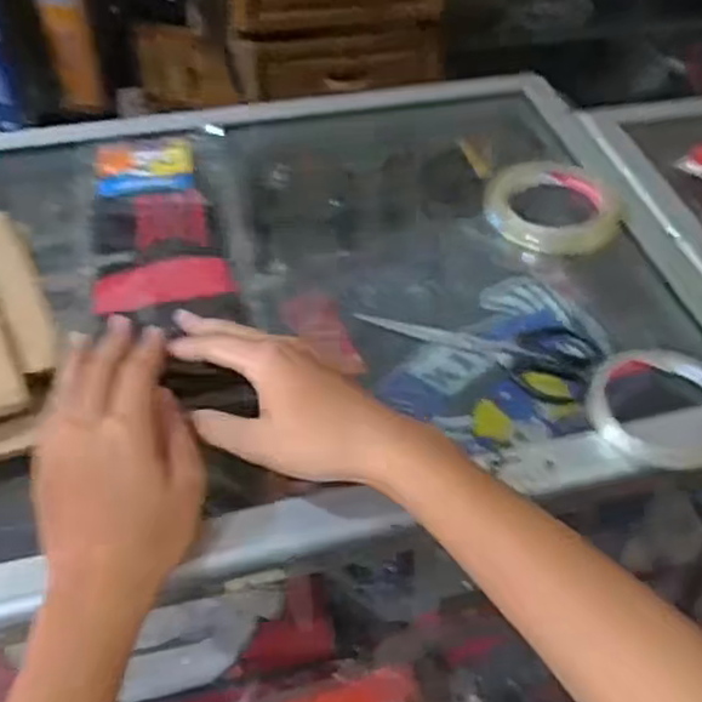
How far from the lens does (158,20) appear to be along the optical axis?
6.166 ft

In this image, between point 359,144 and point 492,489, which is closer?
point 492,489

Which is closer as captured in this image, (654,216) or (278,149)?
(654,216)

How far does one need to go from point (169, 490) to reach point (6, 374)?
139 millimetres

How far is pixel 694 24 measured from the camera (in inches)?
80.89

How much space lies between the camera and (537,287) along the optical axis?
625 mm

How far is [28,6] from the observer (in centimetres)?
182.8

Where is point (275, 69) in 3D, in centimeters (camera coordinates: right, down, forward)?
(-14.2, -54.3, 161.4)

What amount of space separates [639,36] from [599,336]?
185.5cm

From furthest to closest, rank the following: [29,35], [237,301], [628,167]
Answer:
1. [29,35]
2. [628,167]
3. [237,301]

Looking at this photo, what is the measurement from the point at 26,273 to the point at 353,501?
0.262m

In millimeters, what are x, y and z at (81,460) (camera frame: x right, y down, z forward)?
(-124, 51, 374)

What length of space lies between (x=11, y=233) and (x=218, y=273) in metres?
0.135

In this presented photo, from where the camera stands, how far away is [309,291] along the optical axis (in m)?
0.653

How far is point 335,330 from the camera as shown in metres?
0.626

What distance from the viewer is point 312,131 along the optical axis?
2.320 feet

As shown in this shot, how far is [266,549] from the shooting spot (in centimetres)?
40.5

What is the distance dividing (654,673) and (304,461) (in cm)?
18.3

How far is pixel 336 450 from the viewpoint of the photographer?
0.377m

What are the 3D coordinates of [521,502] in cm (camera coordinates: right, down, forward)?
(7.9, 7.0, 35.4)

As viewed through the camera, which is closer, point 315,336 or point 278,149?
point 315,336

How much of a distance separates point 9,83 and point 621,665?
1844mm

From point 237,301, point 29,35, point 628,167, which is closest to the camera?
point 237,301
